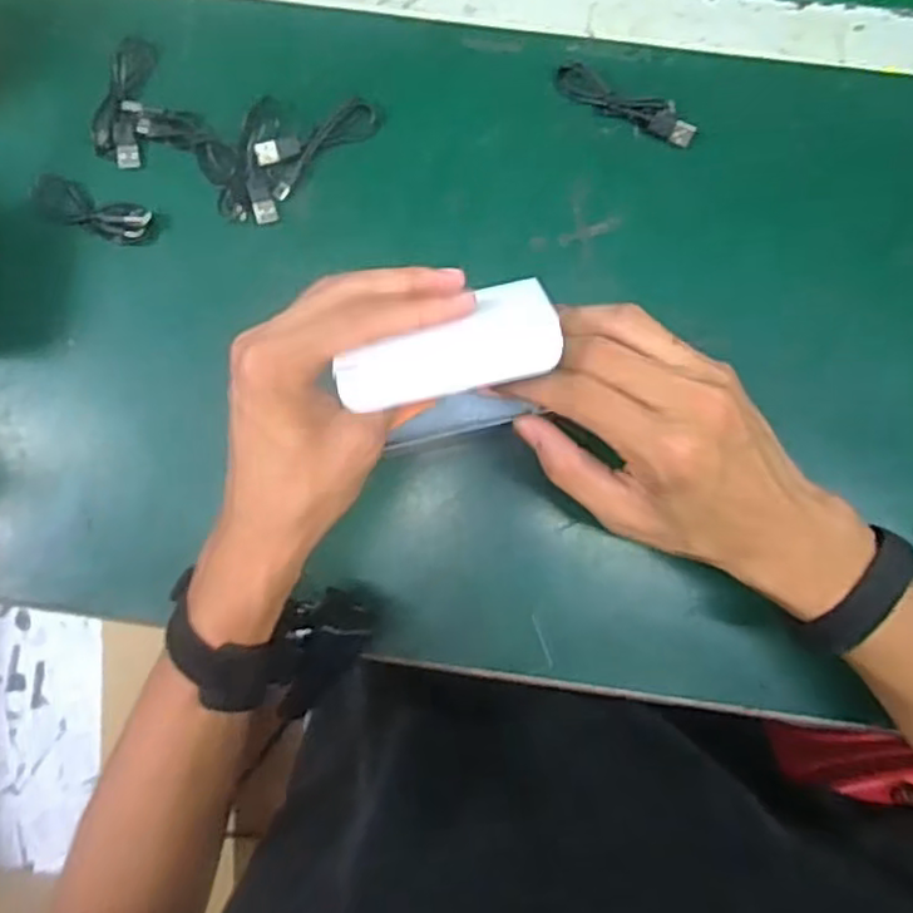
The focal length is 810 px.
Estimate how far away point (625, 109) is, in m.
0.492
